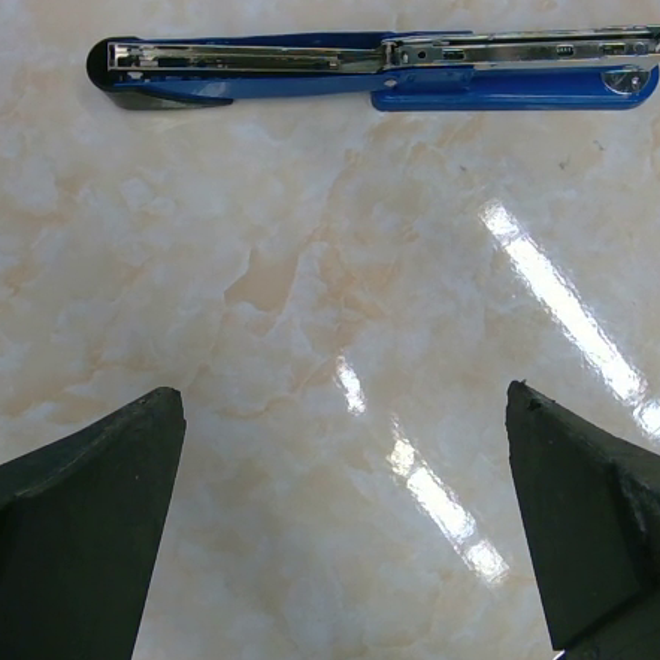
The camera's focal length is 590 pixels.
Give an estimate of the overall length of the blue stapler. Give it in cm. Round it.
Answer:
Roughly 28 cm.
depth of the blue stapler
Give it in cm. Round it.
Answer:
I'd estimate 29 cm.
